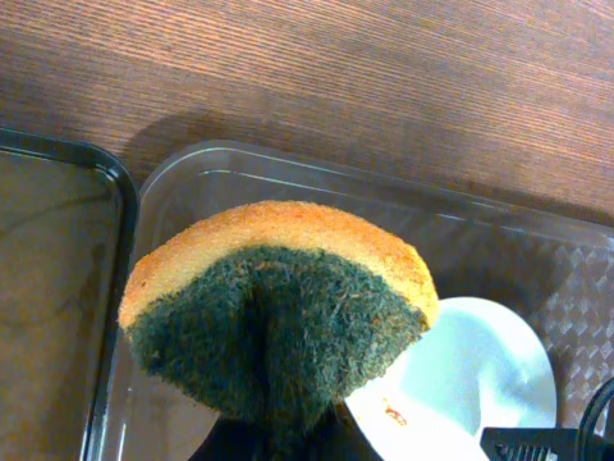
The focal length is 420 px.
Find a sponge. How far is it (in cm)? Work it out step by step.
Location: (279, 302)
Edges: (185, 393), (359, 219)
Size in the image = √((359 - 185)² + (393 - 219)²) = 246 px
Actual size ≈ 4.5 cm
Depth = focal length × actual size / size in the image = 420 × 4.5 / 246 = 7.7 cm
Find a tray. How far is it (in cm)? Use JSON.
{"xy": [568, 269], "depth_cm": 32.8}
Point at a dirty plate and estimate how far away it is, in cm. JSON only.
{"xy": [466, 383], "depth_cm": 29.5}
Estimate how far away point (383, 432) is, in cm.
27.2
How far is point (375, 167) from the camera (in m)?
0.268
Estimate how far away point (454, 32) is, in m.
0.283
